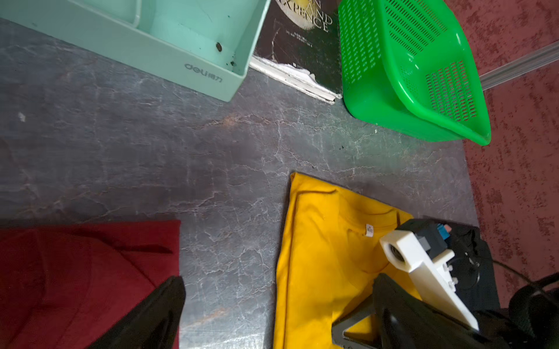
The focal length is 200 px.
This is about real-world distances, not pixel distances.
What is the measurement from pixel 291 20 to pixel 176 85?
0.178 m

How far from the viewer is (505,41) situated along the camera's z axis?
1.696ft

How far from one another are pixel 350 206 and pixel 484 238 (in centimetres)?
60.4

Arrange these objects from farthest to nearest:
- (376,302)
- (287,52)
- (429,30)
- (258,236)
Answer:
1. (429,30)
2. (287,52)
3. (258,236)
4. (376,302)

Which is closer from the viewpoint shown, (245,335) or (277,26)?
(245,335)

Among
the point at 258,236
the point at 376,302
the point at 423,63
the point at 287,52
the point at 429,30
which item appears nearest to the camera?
the point at 376,302

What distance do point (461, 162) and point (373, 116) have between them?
465mm

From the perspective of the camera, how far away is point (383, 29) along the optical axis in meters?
0.226

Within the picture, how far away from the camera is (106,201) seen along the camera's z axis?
14.5cm

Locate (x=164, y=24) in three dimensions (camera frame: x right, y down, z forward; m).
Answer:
(-0.109, -0.134, 0.189)

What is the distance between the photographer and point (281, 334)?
18.8cm

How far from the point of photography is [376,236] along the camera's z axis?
11.42 inches

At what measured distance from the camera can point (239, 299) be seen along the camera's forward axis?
181 mm

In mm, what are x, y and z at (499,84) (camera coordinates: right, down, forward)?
(687, -254, 604)

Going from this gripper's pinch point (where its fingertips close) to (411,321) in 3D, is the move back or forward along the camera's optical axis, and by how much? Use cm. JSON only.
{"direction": "back", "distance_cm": 2.6}

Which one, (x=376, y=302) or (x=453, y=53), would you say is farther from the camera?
(x=453, y=53)

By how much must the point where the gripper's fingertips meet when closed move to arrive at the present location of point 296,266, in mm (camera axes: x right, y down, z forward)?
(20, 44, 115)

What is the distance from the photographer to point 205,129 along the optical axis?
7.61 inches

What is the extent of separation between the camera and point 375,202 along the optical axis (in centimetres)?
30.4

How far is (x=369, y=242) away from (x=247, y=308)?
0.620ft

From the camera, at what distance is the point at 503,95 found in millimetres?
592

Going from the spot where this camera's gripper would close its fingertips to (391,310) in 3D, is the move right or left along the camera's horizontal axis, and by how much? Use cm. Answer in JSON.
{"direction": "right", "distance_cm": 4.7}

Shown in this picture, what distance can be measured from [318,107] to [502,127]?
67.8 cm

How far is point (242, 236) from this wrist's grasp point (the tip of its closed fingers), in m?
0.104

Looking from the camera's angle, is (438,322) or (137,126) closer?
(438,322)

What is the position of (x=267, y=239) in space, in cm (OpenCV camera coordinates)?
(-1.1, 6.6, 20.6)

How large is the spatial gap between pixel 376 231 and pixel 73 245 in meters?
0.326
